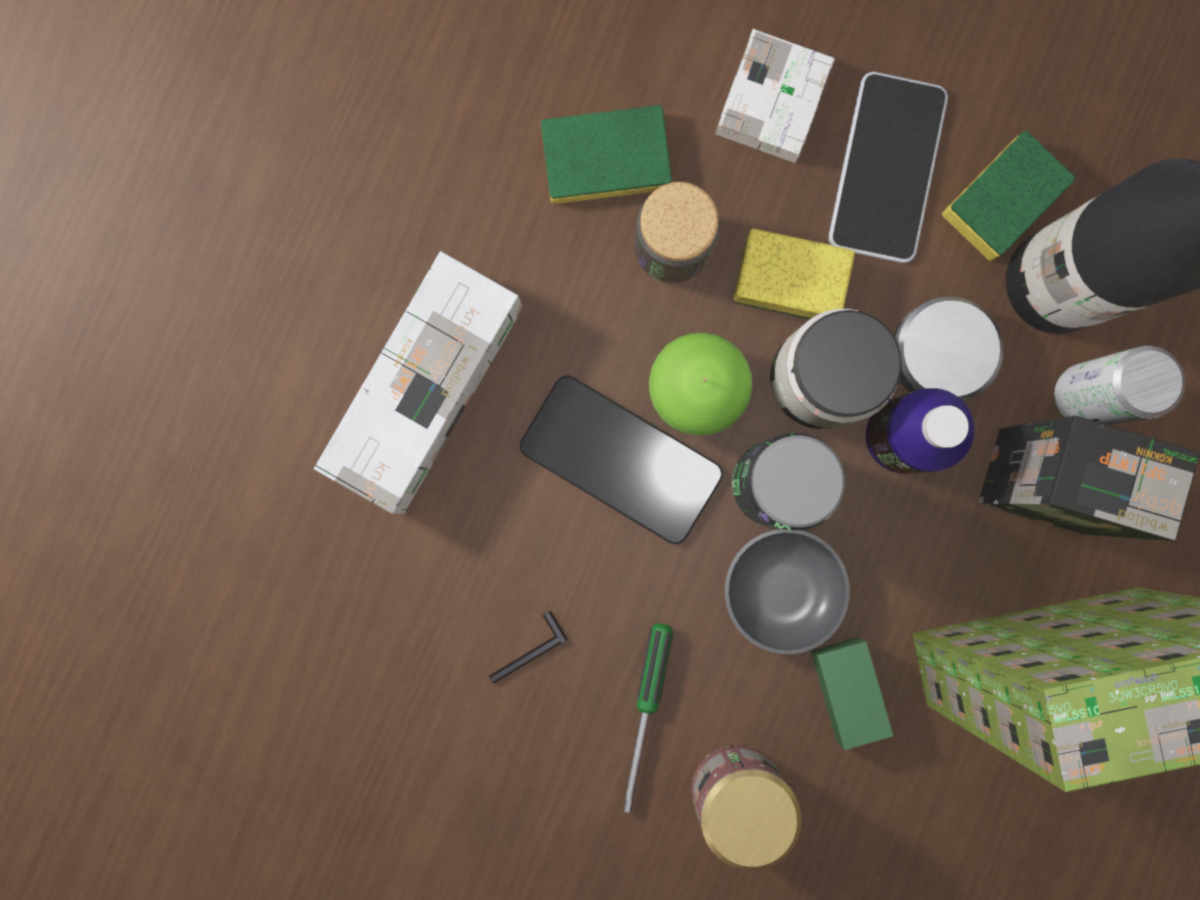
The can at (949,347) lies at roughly 108.0 centimetres from the camera.
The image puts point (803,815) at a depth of 110.1 centimetres.
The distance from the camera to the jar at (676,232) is 101.0 centimetres.
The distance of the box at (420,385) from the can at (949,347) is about 42.2 centimetres.
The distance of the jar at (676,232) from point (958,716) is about 41.8 centimetres.
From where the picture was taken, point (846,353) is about 98.9 centimetres away.
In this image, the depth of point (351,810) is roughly 110.0 centimetres.
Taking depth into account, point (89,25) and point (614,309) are 49.8 centimetres apart.
